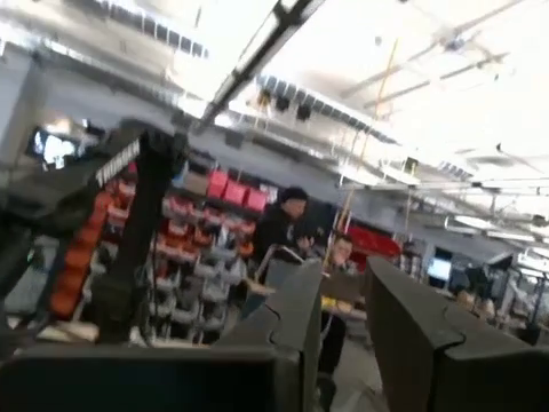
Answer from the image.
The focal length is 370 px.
Q: which of pixel x=351, y=187 and pixel x=220, y=270 does the camera see from farther away
1: pixel x=220, y=270
2: pixel x=351, y=187
A: 2
Q: Find the distance between pixel x=220, y=270 and pixel x=351, y=187.
1: 2.97 m
2: 1.86 m
A: 1
Q: What's the depth to pixel x=122, y=86?
1: 10.63 m
2: 6.74 m
3: 16.78 m
4: 4.27 m
A: 4
Q: is pixel x=294, y=128 closer than 10 m to the camera
1: No
2: Yes
A: 2
